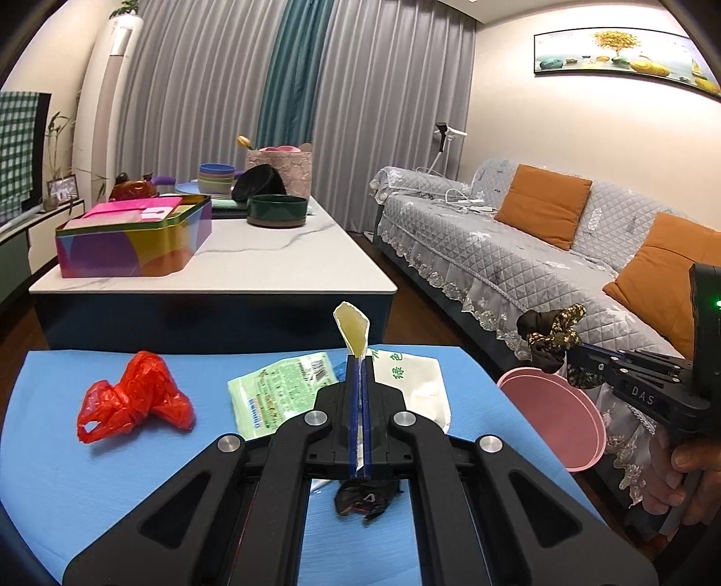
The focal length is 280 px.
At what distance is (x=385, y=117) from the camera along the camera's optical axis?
1.894 metres

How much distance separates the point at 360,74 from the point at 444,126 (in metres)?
0.783

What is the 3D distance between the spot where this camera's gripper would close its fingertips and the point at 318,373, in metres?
0.163

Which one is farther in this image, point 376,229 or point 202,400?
point 376,229

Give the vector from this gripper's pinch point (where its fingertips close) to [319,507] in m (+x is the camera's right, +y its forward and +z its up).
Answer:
(-0.035, 0.053, -0.147)

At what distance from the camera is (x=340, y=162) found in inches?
77.49

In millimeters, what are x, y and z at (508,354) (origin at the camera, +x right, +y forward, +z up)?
(461, 768, -190)

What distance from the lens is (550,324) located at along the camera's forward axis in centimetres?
20.8

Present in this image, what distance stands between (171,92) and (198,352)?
2.172 meters

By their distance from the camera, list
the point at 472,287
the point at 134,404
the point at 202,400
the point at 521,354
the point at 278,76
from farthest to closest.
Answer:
1. the point at 278,76
2. the point at 472,287
3. the point at 521,354
4. the point at 202,400
5. the point at 134,404

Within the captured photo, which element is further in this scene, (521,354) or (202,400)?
(521,354)

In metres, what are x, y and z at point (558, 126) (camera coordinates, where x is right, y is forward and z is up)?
(1.212, 1.147, 1.033)

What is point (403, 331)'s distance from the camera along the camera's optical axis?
1.047m

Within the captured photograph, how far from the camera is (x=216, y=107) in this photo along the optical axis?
146.8 cm

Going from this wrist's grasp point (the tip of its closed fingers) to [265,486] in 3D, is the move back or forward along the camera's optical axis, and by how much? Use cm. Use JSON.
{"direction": "back", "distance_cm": 8.1}

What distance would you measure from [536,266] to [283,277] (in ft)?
2.236

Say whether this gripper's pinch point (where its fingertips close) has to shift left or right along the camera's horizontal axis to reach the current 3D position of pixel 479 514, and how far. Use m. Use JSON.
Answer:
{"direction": "right", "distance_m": 0.031}

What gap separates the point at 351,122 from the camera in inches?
72.32

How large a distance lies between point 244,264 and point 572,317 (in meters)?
0.400

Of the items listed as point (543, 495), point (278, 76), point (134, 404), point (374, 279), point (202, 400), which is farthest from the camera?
point (278, 76)

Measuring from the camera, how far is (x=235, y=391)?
25.7 cm

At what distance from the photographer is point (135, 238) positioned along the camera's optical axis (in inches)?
10.20

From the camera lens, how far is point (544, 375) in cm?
45.0

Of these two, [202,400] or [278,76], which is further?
[278,76]

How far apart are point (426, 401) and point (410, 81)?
8.049 feet

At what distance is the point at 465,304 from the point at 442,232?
34.8cm

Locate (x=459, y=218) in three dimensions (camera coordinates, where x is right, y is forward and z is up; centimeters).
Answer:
(44.9, 117.7, 34.6)
